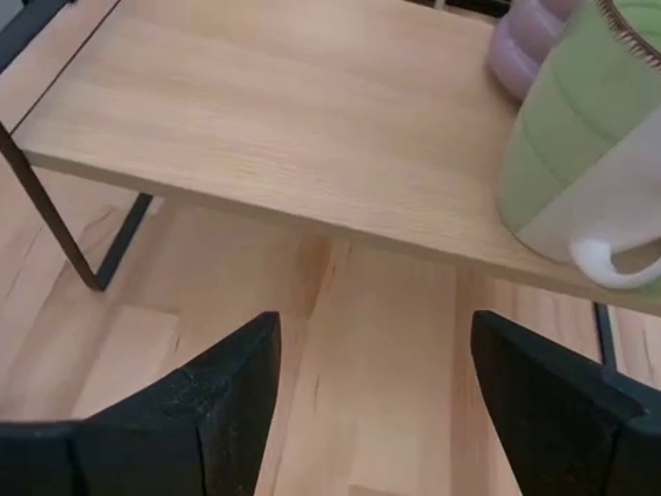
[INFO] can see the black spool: no
